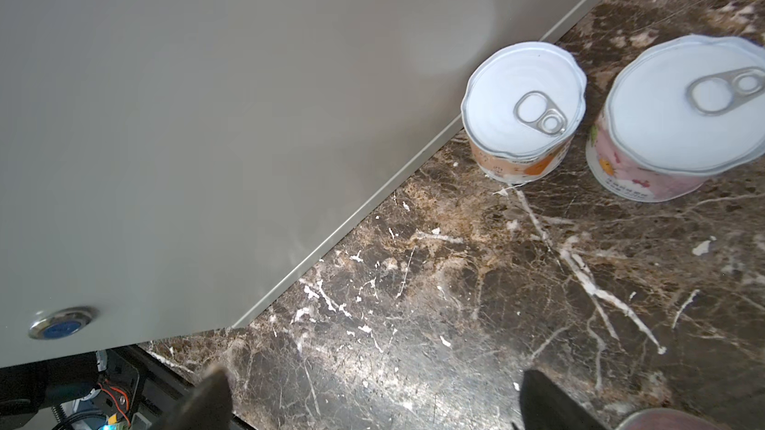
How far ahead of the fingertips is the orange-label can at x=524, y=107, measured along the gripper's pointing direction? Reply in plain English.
About 14.4 cm.
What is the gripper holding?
The gripper isn't holding anything.
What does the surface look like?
Brown marble-patterned with white veins
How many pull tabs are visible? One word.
Two
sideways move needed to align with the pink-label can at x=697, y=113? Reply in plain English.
Just about 17.4 cm to the right.
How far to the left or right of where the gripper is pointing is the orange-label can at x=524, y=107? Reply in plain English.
For the orange-label can at x=524, y=107: 10.0 cm to the right.
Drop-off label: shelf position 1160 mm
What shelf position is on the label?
The label gives shelf position 1160 mm.
